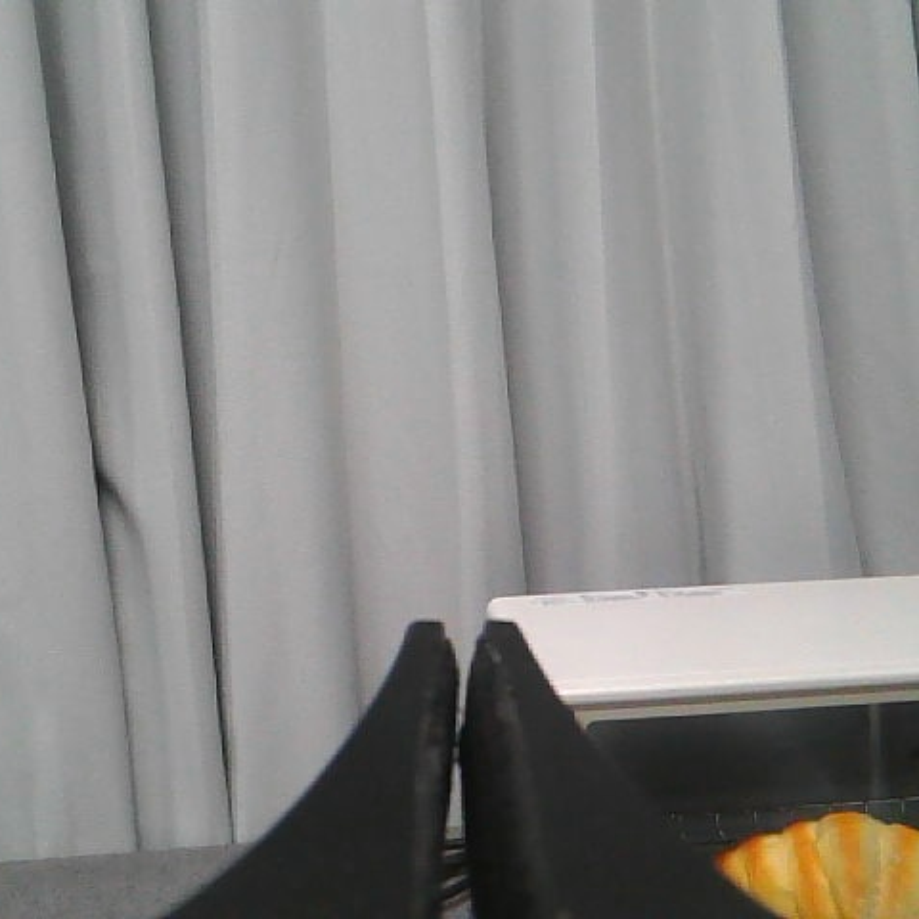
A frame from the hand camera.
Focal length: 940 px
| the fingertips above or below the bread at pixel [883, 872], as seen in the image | Above |
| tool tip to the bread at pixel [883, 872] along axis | 25 cm |
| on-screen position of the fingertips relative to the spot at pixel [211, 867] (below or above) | Above |
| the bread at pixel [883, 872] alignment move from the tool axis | Right by 20 cm, then down by 29 cm |
